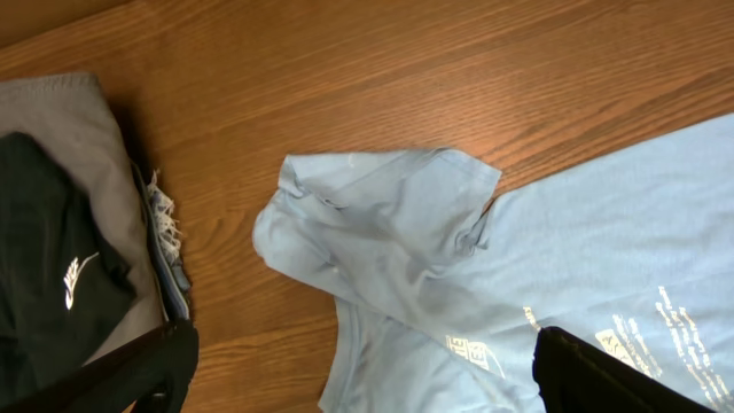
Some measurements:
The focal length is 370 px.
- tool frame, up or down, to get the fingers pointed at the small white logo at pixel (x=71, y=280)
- down
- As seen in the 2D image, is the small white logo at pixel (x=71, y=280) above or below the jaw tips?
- above
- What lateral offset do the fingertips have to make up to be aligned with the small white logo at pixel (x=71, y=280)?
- 22.6 cm to the left
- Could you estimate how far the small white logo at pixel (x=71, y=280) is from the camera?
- 28.2 cm
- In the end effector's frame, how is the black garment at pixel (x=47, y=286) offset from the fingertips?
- 24.8 cm to the left / 10.8 cm down / 15.8 cm forward
